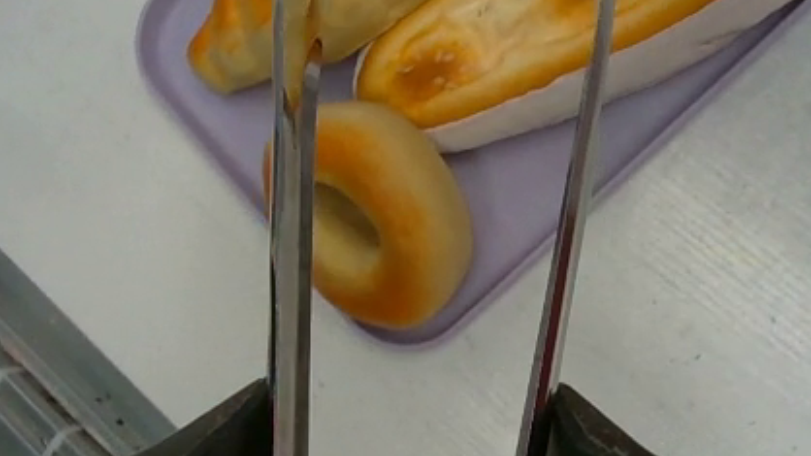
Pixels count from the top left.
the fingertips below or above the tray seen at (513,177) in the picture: below
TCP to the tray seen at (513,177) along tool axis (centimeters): 17.8
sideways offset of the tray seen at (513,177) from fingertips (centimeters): right: 3.6
